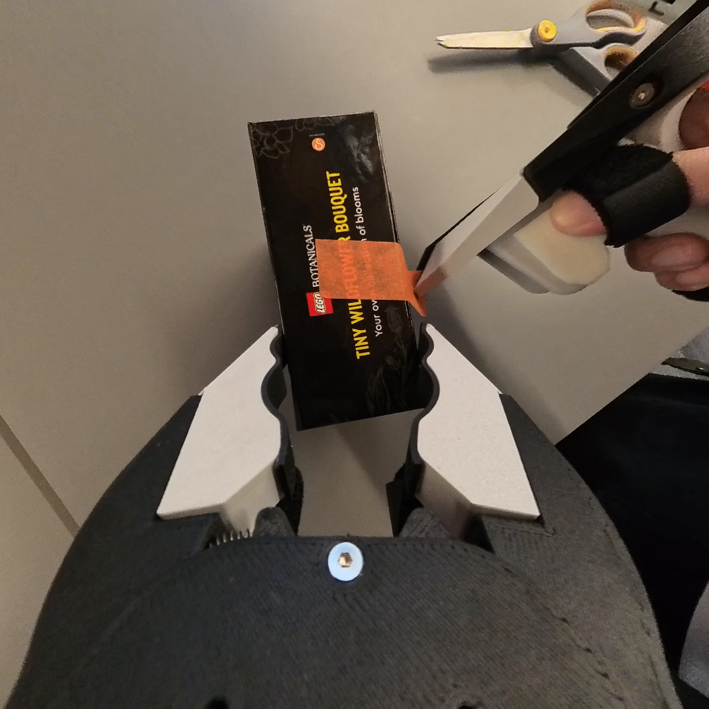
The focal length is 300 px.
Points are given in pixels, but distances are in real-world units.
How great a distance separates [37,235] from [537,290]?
0.337 metres

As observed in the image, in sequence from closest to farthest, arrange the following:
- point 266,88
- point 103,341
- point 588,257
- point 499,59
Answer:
1. point 588,257
2. point 103,341
3. point 266,88
4. point 499,59

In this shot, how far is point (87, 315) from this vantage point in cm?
21.8

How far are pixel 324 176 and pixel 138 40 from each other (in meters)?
0.247

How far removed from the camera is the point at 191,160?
0.231 m

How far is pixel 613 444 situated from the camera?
0.823 ft

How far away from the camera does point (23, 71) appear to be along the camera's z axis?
22.0cm

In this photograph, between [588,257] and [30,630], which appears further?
[30,630]

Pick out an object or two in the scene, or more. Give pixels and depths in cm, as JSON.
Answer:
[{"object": "box", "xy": [295, 214], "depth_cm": 12.9}]

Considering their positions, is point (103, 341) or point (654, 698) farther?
point (103, 341)

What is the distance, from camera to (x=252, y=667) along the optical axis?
0.131 feet

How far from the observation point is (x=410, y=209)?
250 mm

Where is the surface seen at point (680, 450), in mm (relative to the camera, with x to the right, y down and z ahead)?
(244, 72, 223)

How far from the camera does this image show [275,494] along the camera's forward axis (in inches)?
2.87

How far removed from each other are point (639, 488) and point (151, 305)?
39.1 centimetres

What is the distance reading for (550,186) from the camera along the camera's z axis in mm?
115

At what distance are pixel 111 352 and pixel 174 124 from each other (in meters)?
0.181

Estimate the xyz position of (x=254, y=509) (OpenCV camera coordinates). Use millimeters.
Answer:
(-23, 35, 68)
